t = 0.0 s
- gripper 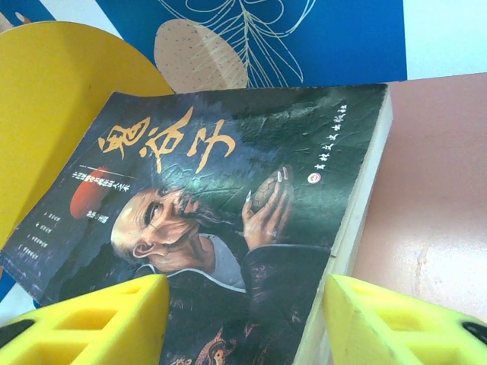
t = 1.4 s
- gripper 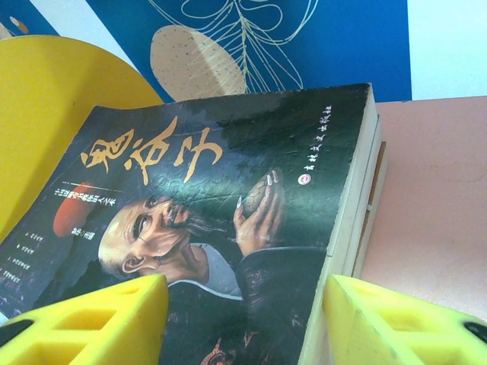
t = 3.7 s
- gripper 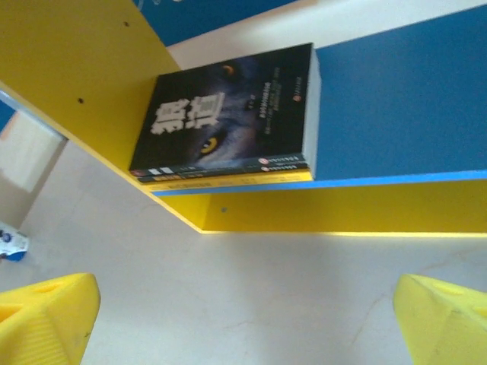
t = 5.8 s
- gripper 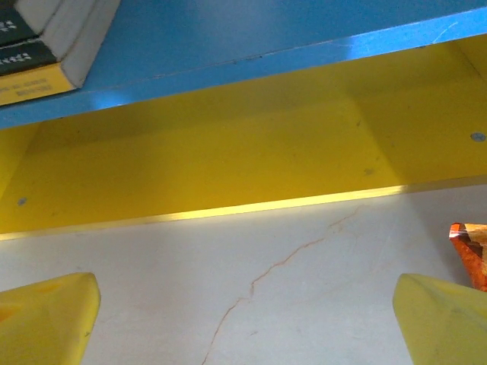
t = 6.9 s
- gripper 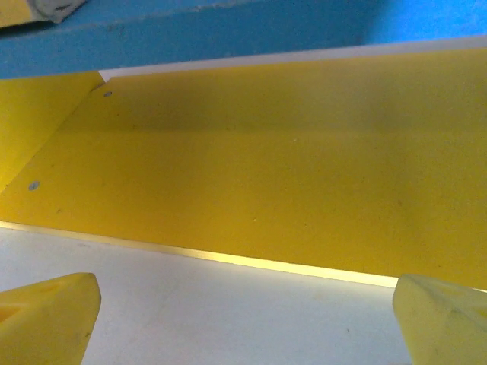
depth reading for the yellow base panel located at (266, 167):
20.6 cm
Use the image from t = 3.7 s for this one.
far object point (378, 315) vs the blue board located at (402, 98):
point (378, 315)
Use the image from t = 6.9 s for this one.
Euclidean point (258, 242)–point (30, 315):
12.1 cm
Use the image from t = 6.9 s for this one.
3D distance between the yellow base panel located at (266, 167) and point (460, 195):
11.3 cm
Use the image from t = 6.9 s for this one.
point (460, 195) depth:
16.0 cm
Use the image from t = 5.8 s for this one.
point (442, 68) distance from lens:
28.0 cm
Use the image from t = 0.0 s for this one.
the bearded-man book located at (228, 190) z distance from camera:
14.2 cm
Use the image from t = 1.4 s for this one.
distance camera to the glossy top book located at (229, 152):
15.1 cm
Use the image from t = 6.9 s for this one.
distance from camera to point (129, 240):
19.8 cm
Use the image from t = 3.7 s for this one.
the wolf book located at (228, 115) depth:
32.1 cm
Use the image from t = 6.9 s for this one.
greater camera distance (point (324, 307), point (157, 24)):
point (324, 307)
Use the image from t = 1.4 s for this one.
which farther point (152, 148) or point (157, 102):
point (157, 102)
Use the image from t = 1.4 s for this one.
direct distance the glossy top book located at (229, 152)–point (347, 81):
29.1 cm
